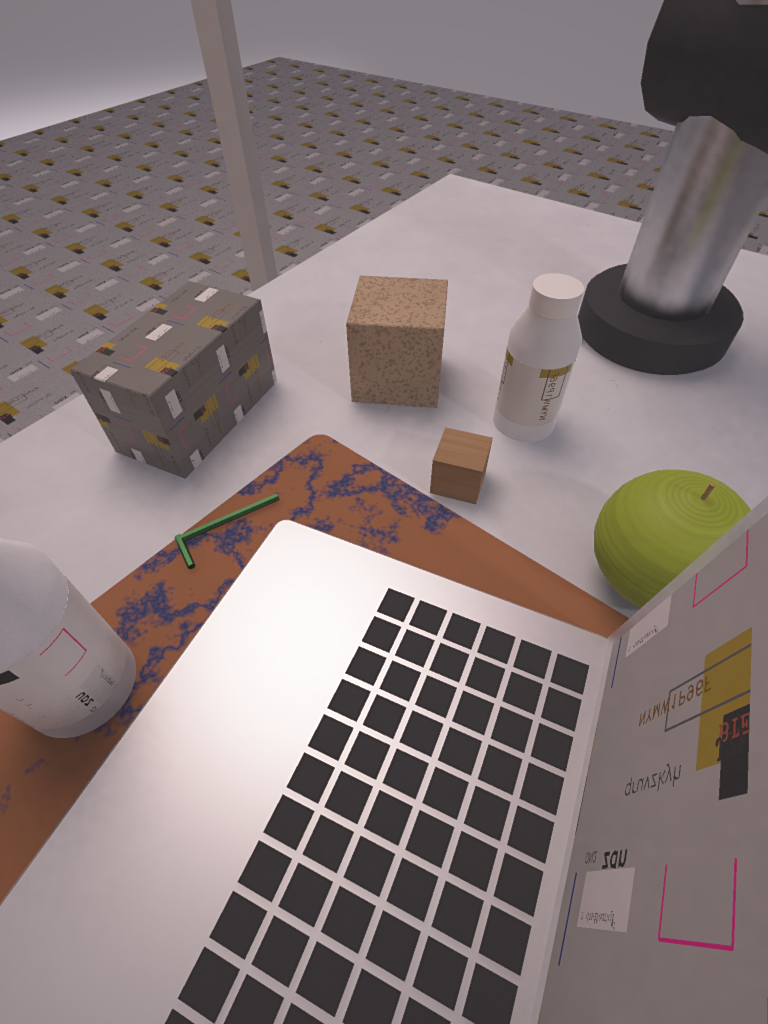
the bottle located at [539, 359] z distance from camera: 33.6 cm
range to the box located at [180, 376]: 33.2 cm
camera distance the surface at [642, 252] minus the cube located at [460, 465]: 7.8 cm
the hex key located at [216, 524] observed depth: 34.0 cm
far object the surface at [583, 677] vs the surface at [641, 1012]: The surface at [583, 677]
the surface at [547, 503] distance from lens: 35.4 cm
